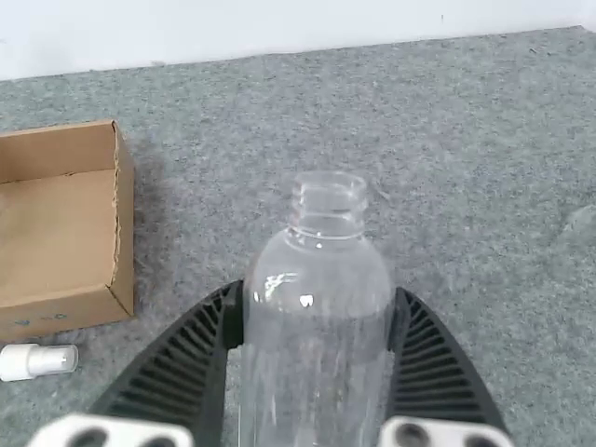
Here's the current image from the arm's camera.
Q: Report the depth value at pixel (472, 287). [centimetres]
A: 31.3 centimetres
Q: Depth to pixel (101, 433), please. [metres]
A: 0.071 metres
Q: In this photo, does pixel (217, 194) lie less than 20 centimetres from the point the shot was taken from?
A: no
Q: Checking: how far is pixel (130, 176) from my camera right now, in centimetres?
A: 36.0 centimetres
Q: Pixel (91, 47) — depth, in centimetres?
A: 48.1 centimetres
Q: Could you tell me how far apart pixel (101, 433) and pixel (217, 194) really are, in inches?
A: 11.8 inches
